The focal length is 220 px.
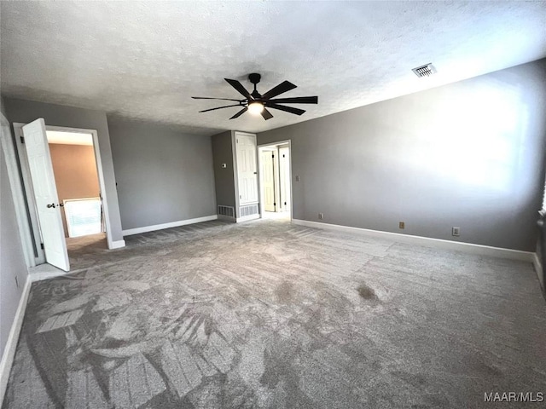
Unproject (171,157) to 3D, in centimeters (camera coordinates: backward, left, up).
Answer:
(-597, 274, 128)

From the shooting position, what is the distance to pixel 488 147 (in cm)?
312

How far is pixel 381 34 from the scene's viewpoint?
210 centimetres

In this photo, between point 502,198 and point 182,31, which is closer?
point 182,31

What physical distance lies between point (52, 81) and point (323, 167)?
4.61 metres

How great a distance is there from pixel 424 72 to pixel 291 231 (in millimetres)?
3582

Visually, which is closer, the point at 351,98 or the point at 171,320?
the point at 171,320

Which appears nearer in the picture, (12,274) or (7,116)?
(12,274)

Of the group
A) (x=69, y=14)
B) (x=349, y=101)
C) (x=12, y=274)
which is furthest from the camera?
(x=349, y=101)

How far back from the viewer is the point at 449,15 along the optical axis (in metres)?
1.88

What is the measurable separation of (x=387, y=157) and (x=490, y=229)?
1.84 meters

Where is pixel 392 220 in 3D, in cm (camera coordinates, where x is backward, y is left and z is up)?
(-417, -225, -30)

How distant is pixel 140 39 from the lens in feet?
6.63

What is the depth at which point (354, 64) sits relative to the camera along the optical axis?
2.64 m

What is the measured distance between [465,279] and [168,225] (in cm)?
612

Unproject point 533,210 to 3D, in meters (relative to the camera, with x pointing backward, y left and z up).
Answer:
(-2.91, -3.45, -0.07)

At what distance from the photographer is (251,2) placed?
1.63m

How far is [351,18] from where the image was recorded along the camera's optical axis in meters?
1.87

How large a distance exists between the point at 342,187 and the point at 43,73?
4.87 meters

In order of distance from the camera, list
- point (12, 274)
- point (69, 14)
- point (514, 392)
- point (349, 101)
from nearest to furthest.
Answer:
point (514, 392) → point (69, 14) → point (12, 274) → point (349, 101)

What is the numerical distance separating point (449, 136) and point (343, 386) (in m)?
3.77

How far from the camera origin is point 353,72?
2.87 m

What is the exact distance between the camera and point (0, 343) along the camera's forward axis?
152 centimetres
